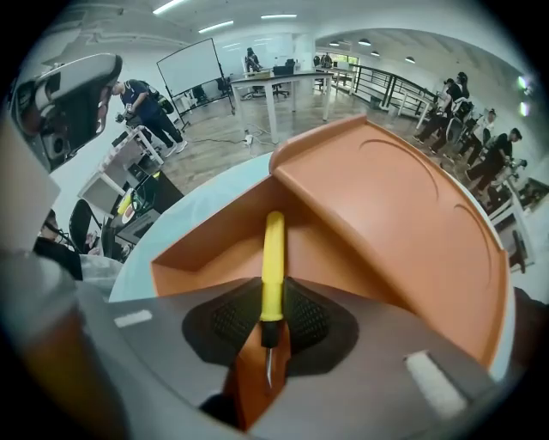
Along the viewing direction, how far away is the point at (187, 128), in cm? 234.0 cm
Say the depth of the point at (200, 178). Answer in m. 1.313 m
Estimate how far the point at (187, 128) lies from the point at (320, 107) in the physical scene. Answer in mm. 2945 mm
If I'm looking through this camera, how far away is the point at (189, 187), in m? 1.263 m
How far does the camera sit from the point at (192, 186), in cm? 126.7 cm
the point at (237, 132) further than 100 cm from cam Yes
